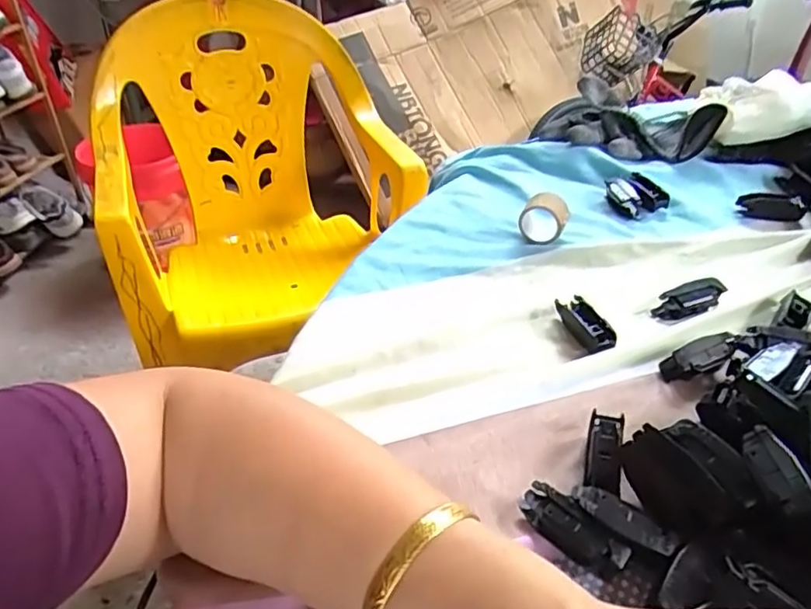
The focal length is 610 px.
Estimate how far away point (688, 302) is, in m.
0.39
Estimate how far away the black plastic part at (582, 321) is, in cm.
38.0
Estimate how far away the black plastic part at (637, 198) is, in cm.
50.7
